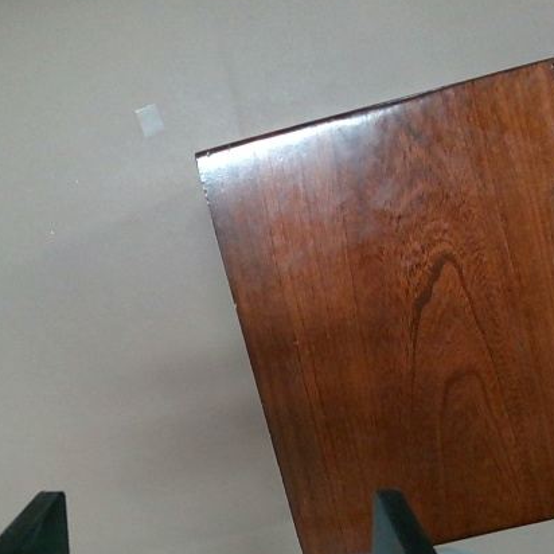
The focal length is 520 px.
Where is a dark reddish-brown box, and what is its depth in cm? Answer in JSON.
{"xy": [425, 309], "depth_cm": 38.4}
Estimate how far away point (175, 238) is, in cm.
58.7
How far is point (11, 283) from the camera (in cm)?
59.9
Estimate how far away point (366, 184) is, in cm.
36.8
